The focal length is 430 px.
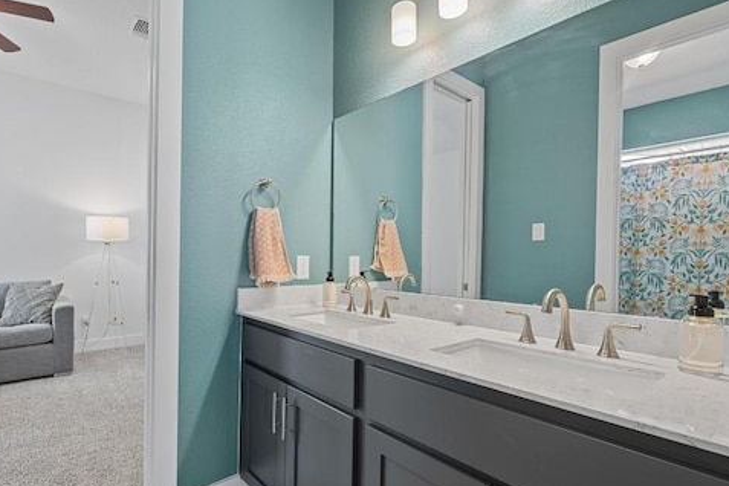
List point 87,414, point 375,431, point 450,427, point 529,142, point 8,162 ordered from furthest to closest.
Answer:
point 8,162 > point 87,414 > point 529,142 > point 375,431 > point 450,427

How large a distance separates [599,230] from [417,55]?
3.45 ft

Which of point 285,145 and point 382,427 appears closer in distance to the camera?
point 382,427

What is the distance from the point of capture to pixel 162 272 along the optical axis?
1.63m

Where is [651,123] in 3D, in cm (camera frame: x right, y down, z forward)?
(78, -33, 128)

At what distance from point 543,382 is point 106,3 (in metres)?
3.43

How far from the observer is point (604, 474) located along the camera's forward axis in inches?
30.9

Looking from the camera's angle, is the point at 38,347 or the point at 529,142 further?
the point at 38,347

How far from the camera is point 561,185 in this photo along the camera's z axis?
4.74ft

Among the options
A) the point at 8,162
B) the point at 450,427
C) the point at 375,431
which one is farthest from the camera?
the point at 8,162

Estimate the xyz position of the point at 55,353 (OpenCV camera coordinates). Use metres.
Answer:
(-2.68, 0.96, 3.41)

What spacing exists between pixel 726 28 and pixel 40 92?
5280 mm

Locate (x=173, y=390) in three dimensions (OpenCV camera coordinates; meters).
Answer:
(-0.79, 0.61, 1.66)

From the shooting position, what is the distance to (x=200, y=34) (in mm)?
1786

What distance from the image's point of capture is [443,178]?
5.88 feet

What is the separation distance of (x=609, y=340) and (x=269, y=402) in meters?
1.19

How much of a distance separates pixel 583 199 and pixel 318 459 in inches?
46.7

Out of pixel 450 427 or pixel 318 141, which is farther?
pixel 318 141

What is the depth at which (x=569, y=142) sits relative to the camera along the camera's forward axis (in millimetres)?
1439

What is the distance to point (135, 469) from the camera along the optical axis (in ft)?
6.66

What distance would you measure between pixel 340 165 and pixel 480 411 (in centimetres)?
153

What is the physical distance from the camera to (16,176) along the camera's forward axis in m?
3.99

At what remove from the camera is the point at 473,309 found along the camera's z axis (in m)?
1.65
